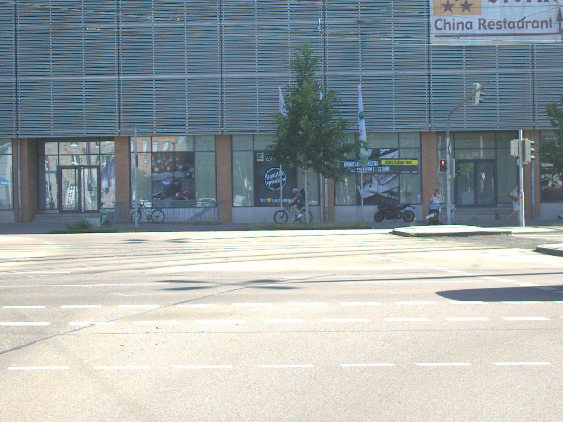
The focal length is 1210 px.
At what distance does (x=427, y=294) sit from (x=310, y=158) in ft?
126

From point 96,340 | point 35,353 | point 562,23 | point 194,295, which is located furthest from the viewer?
point 562,23

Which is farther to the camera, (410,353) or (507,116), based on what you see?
(507,116)

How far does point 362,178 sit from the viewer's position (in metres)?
63.1

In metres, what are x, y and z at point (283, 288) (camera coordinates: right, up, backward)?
(0.03, -1.11, -17.28)

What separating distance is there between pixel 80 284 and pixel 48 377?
855 cm

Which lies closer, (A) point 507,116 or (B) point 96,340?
(B) point 96,340

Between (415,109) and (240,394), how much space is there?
178 feet

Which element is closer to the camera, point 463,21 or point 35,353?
point 35,353

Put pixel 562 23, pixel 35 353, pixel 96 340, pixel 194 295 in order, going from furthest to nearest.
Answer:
pixel 562 23
pixel 194 295
pixel 96 340
pixel 35 353

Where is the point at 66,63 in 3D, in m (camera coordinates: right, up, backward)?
(-11.25, 7.70, -63.14)

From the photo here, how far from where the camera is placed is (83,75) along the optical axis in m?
62.8

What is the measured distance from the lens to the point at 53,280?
18770mm

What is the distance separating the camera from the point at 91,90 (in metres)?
62.9

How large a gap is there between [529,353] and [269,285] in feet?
24.5

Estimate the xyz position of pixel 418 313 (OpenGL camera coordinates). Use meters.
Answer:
(1.63, -1.21, -14.26)

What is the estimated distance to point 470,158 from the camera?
6486 cm

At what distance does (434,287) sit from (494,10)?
46571mm

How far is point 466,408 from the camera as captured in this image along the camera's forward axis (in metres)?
8.56

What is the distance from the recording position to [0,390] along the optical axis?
9158mm

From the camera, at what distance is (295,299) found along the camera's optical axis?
15.7 m

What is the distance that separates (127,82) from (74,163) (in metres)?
5.89

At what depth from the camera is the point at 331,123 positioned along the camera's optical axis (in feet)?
179
